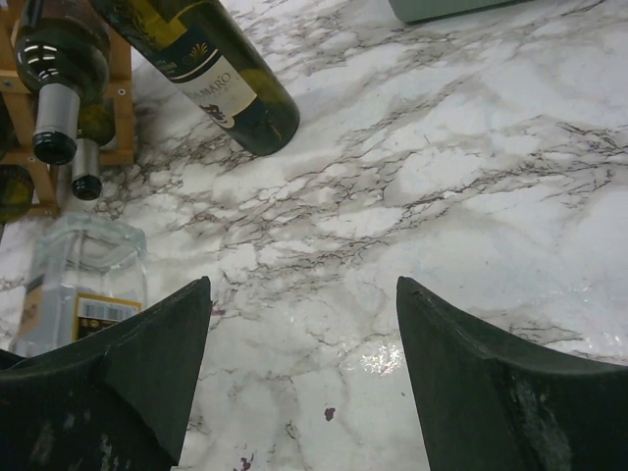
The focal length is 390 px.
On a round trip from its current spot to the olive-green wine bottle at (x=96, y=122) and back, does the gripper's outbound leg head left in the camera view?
Yes
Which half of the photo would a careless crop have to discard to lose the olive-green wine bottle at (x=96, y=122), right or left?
Left
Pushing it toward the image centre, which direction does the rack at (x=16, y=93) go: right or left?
Right
